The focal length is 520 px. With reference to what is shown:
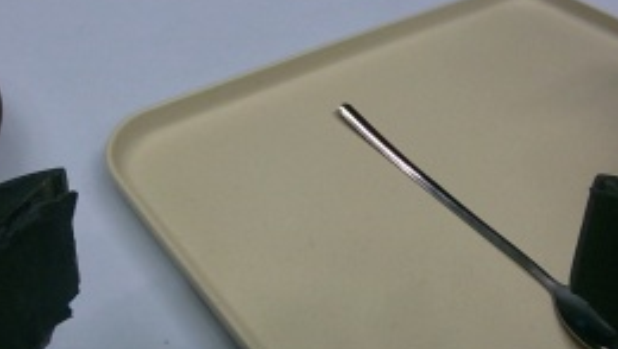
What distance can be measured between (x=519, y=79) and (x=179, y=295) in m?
0.258

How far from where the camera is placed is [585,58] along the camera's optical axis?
373mm

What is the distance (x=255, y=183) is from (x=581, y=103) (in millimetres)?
219

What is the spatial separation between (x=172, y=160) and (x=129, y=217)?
3.7 centimetres

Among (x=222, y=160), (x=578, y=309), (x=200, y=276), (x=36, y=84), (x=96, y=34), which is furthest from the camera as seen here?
(x=96, y=34)

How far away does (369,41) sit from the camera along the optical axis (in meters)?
0.332

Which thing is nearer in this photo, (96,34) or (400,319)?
(400,319)

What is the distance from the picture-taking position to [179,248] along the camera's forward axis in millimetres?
203

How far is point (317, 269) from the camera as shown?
0.207 metres

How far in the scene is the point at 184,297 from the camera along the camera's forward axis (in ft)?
0.623

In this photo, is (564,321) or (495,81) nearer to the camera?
(564,321)

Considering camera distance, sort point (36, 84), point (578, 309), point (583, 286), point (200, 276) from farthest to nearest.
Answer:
point (36, 84), point (578, 309), point (200, 276), point (583, 286)

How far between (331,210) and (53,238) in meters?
0.163

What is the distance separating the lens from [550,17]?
415 millimetres

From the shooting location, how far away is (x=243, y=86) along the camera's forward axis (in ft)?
0.910

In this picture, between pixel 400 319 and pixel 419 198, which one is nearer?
pixel 400 319

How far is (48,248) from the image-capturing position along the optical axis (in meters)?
0.075

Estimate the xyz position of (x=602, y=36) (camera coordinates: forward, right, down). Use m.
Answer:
(0.401, 0.220, -0.104)

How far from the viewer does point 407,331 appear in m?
0.193

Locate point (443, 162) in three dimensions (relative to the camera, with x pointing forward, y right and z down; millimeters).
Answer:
(267, 68, -6)

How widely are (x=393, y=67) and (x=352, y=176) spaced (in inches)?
4.18

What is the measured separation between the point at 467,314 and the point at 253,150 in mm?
120

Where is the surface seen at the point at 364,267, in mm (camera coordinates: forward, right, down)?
(211, 22, 38)
